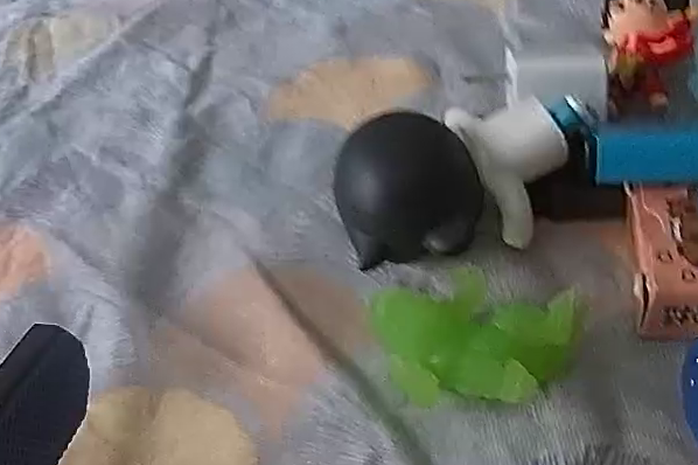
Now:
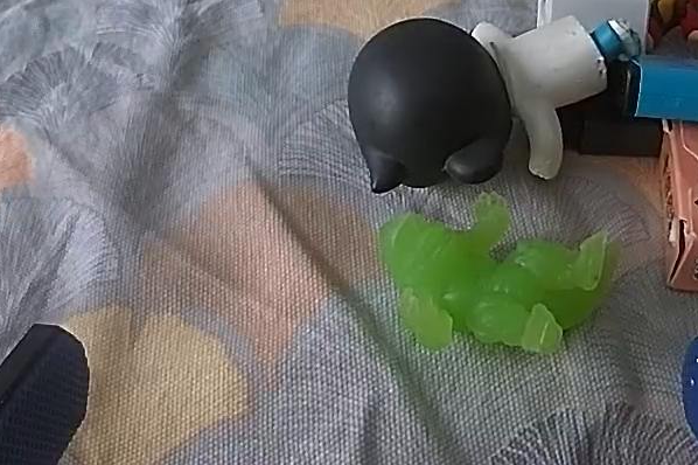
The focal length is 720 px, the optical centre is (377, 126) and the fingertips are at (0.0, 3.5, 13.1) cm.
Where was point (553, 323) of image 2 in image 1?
[528, 376]
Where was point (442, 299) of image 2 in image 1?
[428, 362]
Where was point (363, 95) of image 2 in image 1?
[347, 182]
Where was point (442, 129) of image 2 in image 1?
[420, 208]
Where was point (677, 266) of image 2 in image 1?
[644, 316]
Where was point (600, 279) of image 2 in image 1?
[571, 334]
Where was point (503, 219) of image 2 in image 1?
[481, 286]
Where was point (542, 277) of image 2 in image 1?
[516, 335]
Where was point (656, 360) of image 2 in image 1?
[631, 401]
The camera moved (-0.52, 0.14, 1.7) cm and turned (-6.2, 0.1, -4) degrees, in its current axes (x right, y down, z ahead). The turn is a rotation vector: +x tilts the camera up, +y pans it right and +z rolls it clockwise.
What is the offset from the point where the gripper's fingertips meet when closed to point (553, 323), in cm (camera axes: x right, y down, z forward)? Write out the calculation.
In image 1: (528, 376)
Lens distortion: large, but it mostly cancels out here
With the camera's turn undone = (528, 376) rotated by (6.2, -0.1, 4) degrees = (507, 301)
Disparity in x = 507 - 553 = -46 px
Pixels from centre = 507 - 377 = 130 px
Depth = (focal length * move right - pixels from centre * move ahead) / disparity = (720 * (-0.52) - 130 * 1.7) / (-46) = (-374.4 - 221) / (-46) = -595.4 / (-46) = 12.9 cm
Right of the camera ~ 3.3 cm
Down from the camera ~ 3.7 cm
Offset = (right, down, depth) - fingertips = (3.3, 3.7, 12.9) - (0.0, 3.5, 13.1) = (3.3, 0.2, -0.2) cm
Between the fingers? maybe
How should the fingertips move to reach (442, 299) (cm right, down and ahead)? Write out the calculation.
In image 1: (428, 362)
Lens distortion: small
With the camera's turn undone = (428, 362) rotated by (6.2, -0.1, 4) degrees = (412, 281)
Disparity in x = 412 - 442 = -30 px
Pixels from centre = 412 - 377 = 35 px
Depth = (focal length * move right - pixels from centre * move ahead) / disparity = (720 * (-0.52) - 35 * 1.7) / (-30) = (-374.4 - 59.5) / (-30) = -433.9 / (-30) = 14.5 cm
Right of the camera = (x - centre x) * depth / focal length = (442 - 377) * 14.5 / 720 = 1.3 cm
Down from the camera = (y - centre y) * depth / focal length = (299 - 126) * 14.5 / 720 = 3.5 cm
Offset = (right, down, depth) - fingertips = (1.3, 3.5, 14.5) - (0.0, 3.5, 13.1) = (1.3, 0.0, 1.4) cm
Between the fingers? maybe
